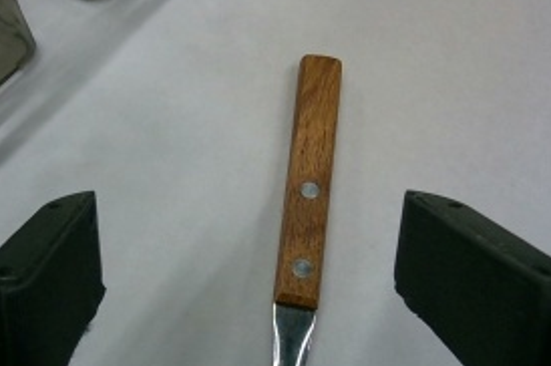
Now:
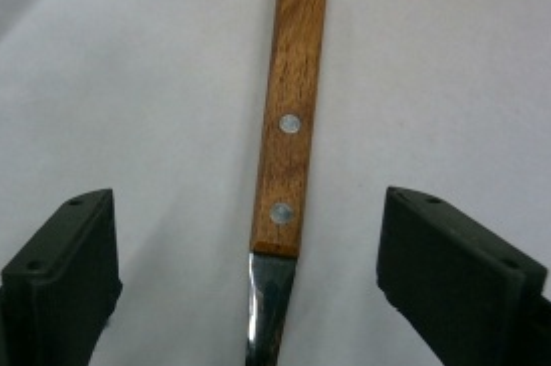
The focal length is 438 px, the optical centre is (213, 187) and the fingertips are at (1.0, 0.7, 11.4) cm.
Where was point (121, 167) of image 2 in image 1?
[159, 223]
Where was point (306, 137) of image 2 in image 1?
[324, 202]
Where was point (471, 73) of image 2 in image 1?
[470, 150]
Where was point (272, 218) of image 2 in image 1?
[294, 272]
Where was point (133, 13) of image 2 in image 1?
[173, 90]
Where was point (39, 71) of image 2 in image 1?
[91, 136]
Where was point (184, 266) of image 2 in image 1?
[212, 314]
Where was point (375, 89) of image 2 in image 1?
[384, 162]
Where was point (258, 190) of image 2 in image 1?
[281, 247]
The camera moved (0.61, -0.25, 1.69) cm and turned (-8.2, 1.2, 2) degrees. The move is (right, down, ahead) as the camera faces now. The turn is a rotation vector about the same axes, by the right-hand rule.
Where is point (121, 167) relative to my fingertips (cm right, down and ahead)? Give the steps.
Same point in image 1: (159, 223)
Lens distortion: small
With the camera's turn undone = (159, 223) rotated by (8.2, -1.2, -2) degrees = (150, 162)
Parallax in x = 150 − 121 = 29 px
Pixels from centre = 150 − 213 = -63 px
Depth = (focal length × move right − pixels from centre × move ahead) ÷ parallax = (438 × 0.61 − (-63) × 1.69) ÷ 29 = (267.18 − (-106.47)) ÷ 29 = 373.65 ÷ 29 = 12.9 cm
Right of the camera = (x − centre x) × depth ÷ focal length = (121 − 213) × 12.9 ÷ 438 = -2.7 cm
Down from the camera = (y − centre y) × depth ÷ focal length = (167 − 187) × 12.9 ÷ 438 = -0.6 cm
Offset = (right, down, depth) − fingertips = (-2.7, -0.6, 12.9) − (1.0, 0.7, 11.4) = (-3.7, -1.3, 1.5) cm
Between the fingers? no
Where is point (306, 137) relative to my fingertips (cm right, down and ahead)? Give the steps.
Same point in image 1: (324, 202)
Lens distortion: small
With the camera's turn undone = (324, 202) rotated by (8.2, -1.2, -2) degrees = (314, 135)
Parallax in x = 314 − 306 = 8 px, too small to triangulate
Depth by eye ≈ 12.4 cm
Right of the camera = (x − centre x) × depth ÷ focal length = (306 − 213) × 12.4 ÷ 438 = 2.6 cm
Down from the camera = (y − centre y) × depth ÷ focal length = (137 − 187) × 12.4 ÷ 438 = -1.4 cm
Offset = (right, down, depth) − fingertips = (2.6, -1.4, 12.4) − (1.0, 0.7, 11.4) = (1.6, -2.1, 1.0) cm
Between the fingers? no
